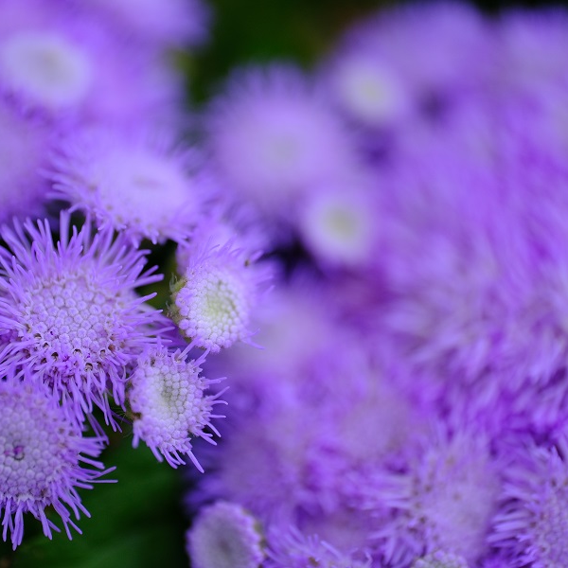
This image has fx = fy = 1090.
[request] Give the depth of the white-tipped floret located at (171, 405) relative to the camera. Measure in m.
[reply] The depth is 0.058 meters.
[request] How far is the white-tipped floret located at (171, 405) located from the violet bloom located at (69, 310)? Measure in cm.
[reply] The distance is about 0.8 centimeters.
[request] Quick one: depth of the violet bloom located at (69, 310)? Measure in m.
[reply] I'd estimate 0.060 meters.
